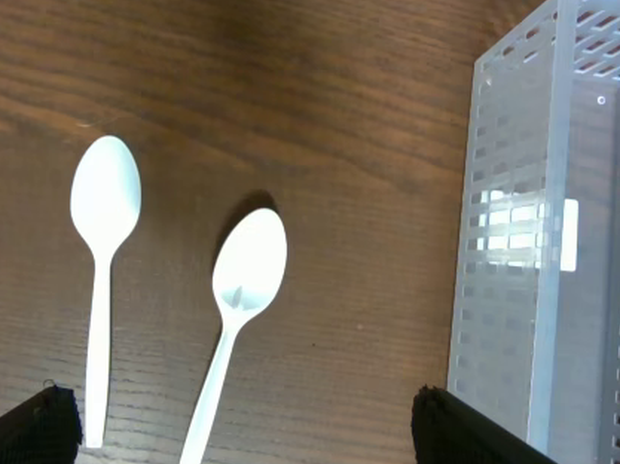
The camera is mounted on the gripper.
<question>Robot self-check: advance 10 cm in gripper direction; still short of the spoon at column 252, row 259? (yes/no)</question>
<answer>yes</answer>
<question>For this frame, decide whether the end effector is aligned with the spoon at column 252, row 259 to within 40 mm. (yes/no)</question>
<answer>no</answer>
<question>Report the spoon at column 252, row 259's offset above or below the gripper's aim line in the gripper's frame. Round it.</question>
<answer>down 5 cm</answer>
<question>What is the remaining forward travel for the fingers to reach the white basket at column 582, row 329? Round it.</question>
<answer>18 cm</answer>
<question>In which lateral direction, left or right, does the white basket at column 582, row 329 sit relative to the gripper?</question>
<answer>right</answer>
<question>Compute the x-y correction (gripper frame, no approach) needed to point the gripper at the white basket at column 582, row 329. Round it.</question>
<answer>right 22 cm / down 11 cm</answer>
